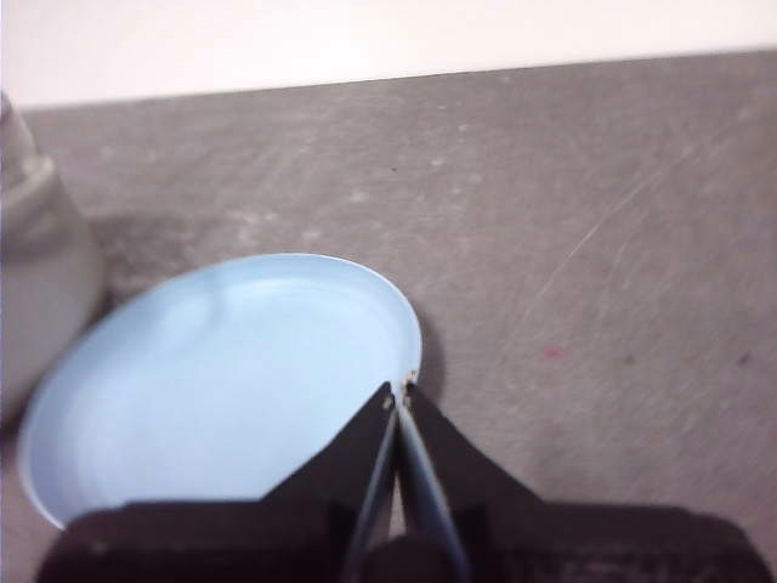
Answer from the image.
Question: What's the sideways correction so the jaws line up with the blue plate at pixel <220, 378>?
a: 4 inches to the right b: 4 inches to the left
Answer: b

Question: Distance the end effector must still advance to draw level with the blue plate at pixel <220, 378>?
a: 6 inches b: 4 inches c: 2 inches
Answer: a

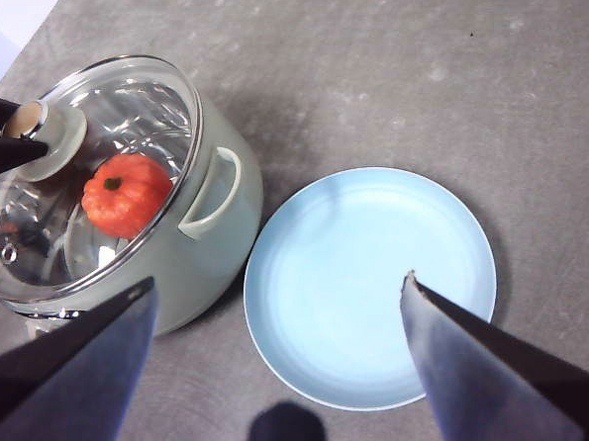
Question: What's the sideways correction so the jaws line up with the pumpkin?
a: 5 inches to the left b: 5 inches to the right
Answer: a

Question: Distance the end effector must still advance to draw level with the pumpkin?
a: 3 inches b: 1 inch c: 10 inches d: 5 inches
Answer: c

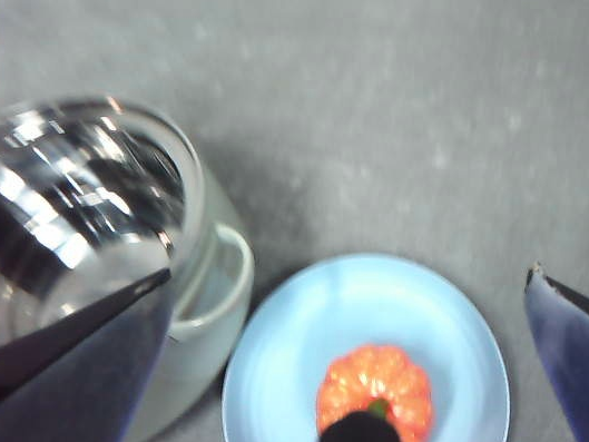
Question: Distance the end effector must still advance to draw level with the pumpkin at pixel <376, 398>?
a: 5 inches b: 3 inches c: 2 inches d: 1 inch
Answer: a

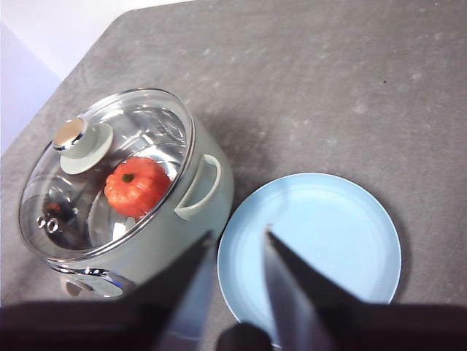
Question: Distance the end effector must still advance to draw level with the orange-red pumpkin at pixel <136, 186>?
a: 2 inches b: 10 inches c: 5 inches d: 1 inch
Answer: b

